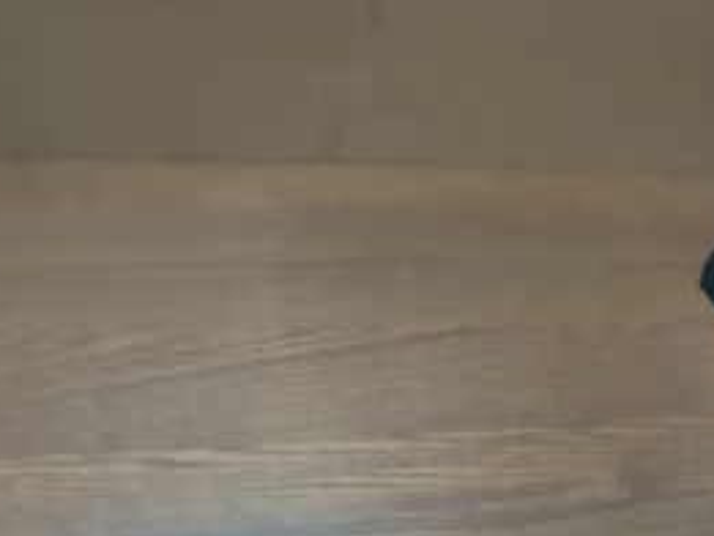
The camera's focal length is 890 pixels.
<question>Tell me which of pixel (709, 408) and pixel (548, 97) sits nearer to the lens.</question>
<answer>pixel (709, 408)</answer>
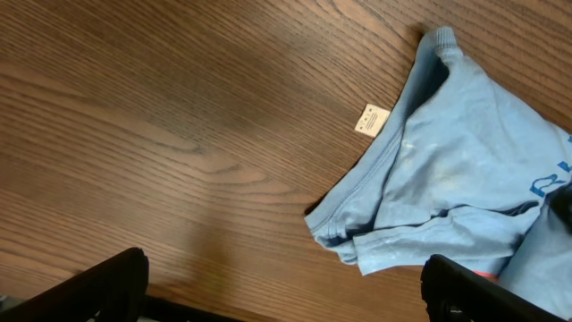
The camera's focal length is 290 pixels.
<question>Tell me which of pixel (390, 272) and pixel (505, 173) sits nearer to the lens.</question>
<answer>pixel (505, 173)</answer>
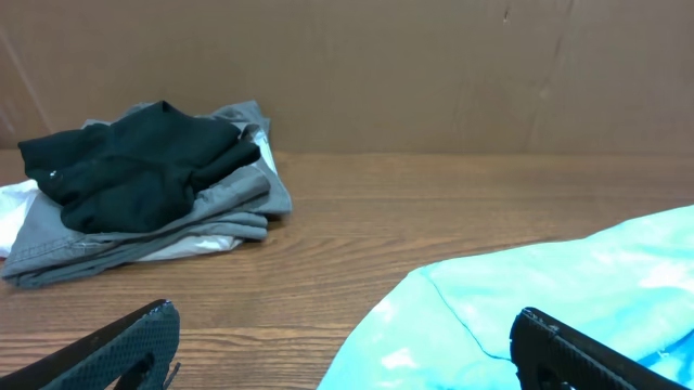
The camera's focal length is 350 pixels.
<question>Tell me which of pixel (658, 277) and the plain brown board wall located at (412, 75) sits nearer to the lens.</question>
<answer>pixel (658, 277)</answer>
